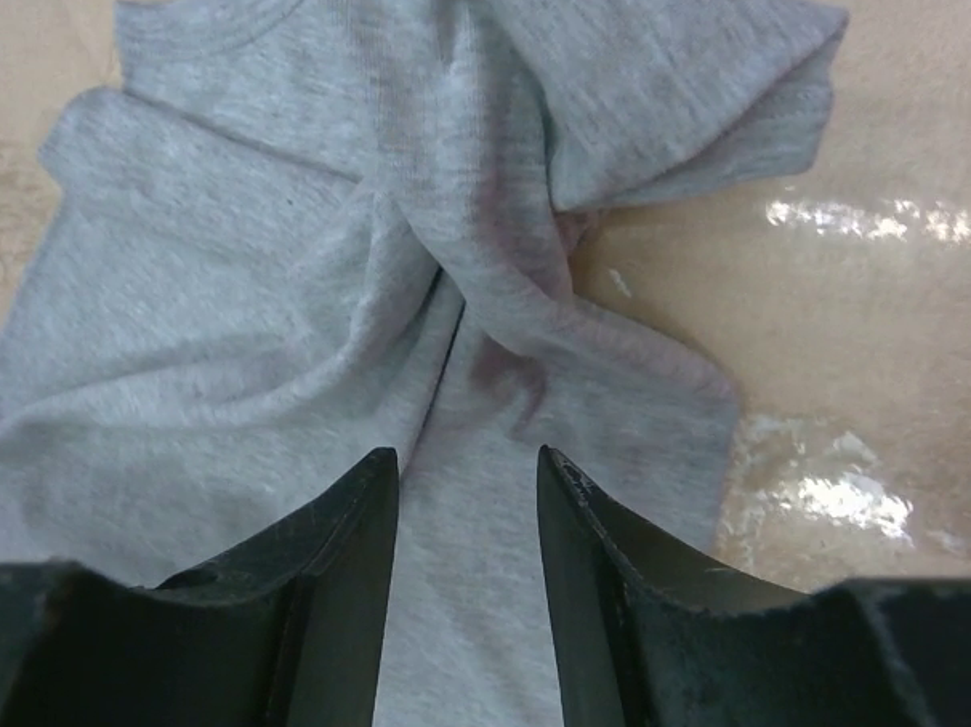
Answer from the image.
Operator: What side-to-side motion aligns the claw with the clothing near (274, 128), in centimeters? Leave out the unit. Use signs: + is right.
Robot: -6.4
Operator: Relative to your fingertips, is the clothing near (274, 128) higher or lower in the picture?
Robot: higher
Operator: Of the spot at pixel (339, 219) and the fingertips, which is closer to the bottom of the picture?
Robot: the fingertips
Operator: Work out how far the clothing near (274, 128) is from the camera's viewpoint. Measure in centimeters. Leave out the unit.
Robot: 20.8
